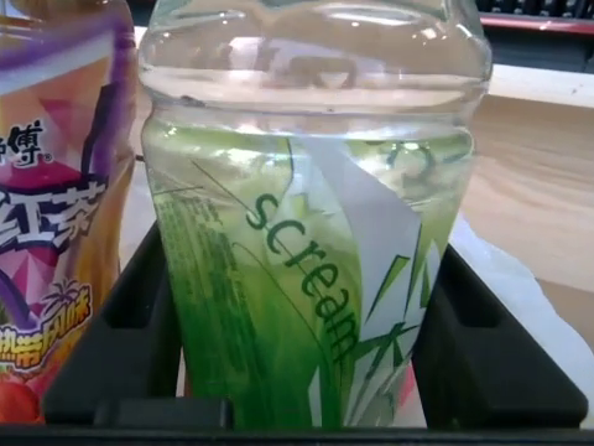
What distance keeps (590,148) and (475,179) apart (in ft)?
0.281

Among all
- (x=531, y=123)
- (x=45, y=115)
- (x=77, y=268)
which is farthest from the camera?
(x=531, y=123)

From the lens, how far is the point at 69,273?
12.4cm

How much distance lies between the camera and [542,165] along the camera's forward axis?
1.200ft

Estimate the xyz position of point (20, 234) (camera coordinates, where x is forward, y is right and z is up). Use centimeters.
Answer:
(11.1, -8.0, -0.3)

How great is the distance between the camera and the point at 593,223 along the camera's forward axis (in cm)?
37.2

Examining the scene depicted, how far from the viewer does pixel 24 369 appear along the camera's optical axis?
128 mm

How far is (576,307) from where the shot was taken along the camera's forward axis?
14.21 inches

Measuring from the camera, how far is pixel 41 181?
10.5cm

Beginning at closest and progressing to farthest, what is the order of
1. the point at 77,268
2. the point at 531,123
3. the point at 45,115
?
1. the point at 45,115
2. the point at 77,268
3. the point at 531,123

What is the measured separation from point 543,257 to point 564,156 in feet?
0.310

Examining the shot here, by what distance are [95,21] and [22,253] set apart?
7.0 centimetres

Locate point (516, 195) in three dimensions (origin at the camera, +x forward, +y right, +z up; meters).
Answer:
(0.382, 0.197, 0.025)

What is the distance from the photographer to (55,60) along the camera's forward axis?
0.097 m

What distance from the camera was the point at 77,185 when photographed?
113 millimetres

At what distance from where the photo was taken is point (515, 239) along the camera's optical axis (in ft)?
1.301

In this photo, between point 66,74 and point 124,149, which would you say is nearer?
point 66,74

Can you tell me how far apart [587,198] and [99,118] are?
1.294ft

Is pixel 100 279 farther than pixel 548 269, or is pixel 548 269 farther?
pixel 548 269

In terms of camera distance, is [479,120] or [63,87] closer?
[63,87]

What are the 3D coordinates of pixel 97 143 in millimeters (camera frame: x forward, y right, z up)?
(114, -59, 23)

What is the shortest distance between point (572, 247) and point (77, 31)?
0.421 meters
